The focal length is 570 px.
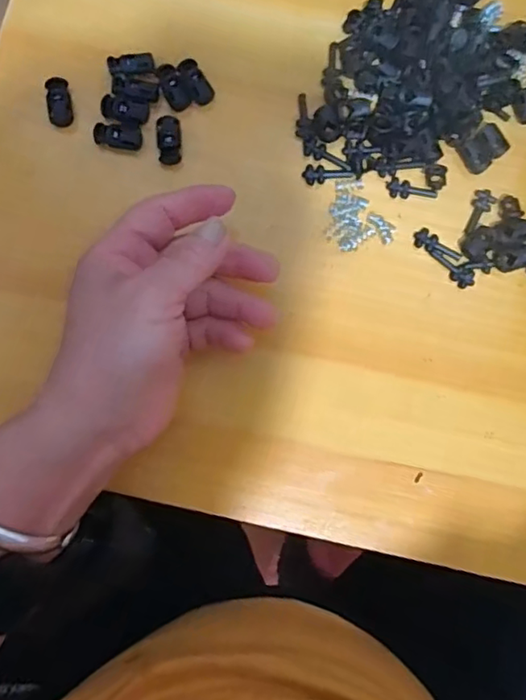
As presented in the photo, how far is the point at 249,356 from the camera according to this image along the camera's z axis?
318mm

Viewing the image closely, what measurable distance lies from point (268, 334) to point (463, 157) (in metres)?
0.16

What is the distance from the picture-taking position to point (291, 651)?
1.118 feet

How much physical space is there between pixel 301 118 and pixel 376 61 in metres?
0.06

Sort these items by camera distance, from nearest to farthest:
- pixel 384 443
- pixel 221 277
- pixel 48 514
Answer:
pixel 48 514, pixel 221 277, pixel 384 443

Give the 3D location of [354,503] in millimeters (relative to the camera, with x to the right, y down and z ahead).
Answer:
(49, 80, 320)

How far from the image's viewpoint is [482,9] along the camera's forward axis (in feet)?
1.10

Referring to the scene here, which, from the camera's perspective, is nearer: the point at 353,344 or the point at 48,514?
the point at 48,514

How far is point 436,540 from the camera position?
0.32m

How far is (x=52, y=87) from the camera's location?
0.32 metres

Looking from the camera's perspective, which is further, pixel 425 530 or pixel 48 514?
pixel 425 530

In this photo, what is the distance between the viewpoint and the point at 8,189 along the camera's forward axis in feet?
1.07

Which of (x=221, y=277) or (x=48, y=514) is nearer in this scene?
(x=48, y=514)

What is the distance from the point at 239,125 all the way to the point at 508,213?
0.552 feet

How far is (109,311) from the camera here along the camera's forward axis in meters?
0.23

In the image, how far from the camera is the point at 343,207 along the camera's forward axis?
0.33m

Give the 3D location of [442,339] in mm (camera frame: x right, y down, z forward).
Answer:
(102, -7, 328)

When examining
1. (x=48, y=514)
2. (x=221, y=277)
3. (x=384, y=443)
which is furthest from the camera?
(x=384, y=443)

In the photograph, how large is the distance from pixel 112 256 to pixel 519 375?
233 mm

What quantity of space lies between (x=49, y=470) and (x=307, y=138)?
22.6 cm

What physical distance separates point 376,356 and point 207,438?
10.4 cm

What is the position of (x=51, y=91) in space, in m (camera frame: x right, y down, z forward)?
(-0.125, -0.153, 0.322)

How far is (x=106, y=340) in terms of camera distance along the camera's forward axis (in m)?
0.23
